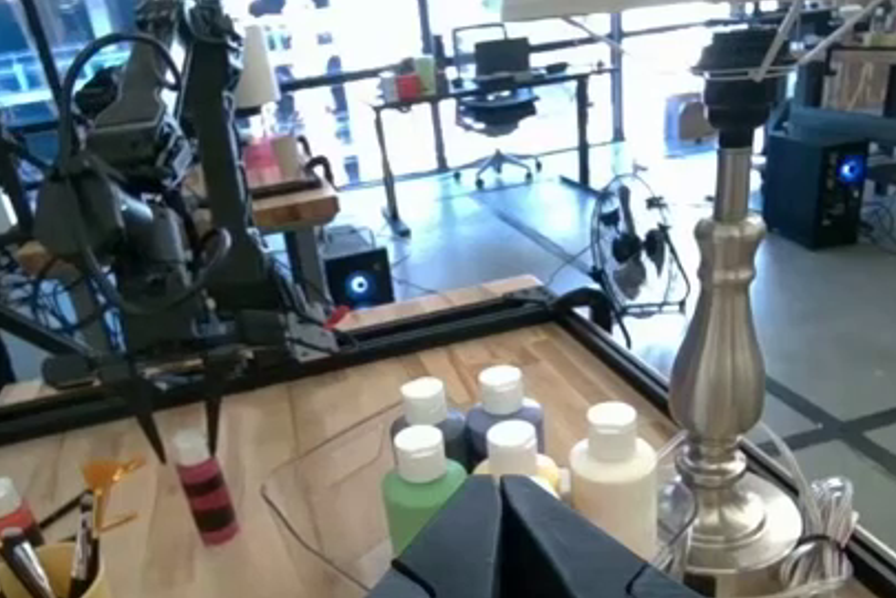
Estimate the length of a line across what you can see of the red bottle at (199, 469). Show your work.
Real span ≈ 10.2 cm
Opposite edges: (185, 430), (224, 541)
Span in pixels = √((224 − 185)² + (541 − 430)²) = 118 px
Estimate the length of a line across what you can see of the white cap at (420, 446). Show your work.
Real span ≈ 3.0 cm
Opposite edges: (420, 426), (420, 481)
Span in pixels = 481 − 426 = 55 px
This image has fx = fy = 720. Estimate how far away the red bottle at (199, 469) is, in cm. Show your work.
Distance = focal length × real span ÷ span in pixels = 720 × 10.2 ÷ 118 = 62.2 cm
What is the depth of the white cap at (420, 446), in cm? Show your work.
Distance = focal length × real span ÷ span in pixels = 720 × 3.0 ÷ 55 = 39.3 cm
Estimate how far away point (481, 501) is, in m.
0.09
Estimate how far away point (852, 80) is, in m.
3.28
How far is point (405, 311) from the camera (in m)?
0.99
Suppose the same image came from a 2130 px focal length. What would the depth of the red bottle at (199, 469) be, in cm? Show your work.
Distance = focal length × real span ÷ span in pixels = 2130 × 10.2 ÷ 118 = 184.1 cm
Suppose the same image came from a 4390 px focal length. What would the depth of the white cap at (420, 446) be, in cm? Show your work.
Distance = focal length × real span ÷ span in pixels = 4390 × 3.0 ÷ 55 = 239.5 cm
